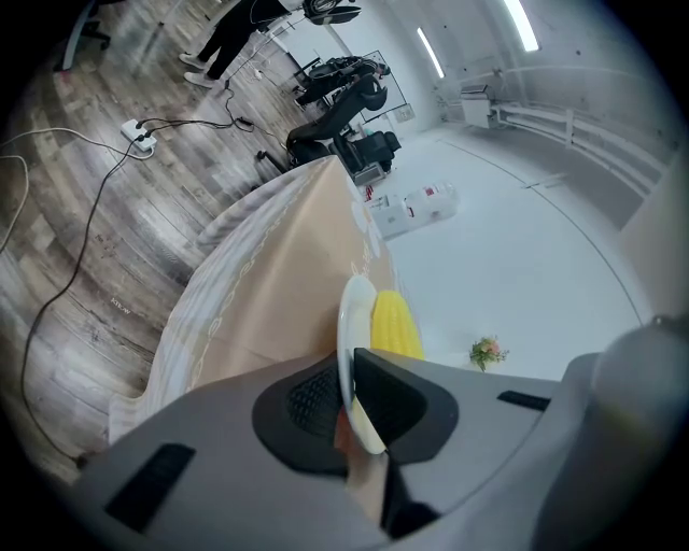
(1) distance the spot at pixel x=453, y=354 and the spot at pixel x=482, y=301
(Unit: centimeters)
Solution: 29
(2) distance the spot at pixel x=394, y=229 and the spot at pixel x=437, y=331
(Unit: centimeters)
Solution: 77
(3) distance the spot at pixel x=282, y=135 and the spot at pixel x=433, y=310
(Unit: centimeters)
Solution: 162
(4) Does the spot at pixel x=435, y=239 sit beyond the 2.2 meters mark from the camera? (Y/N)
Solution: N
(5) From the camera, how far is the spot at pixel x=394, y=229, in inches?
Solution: 46
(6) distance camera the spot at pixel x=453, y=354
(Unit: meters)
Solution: 0.59
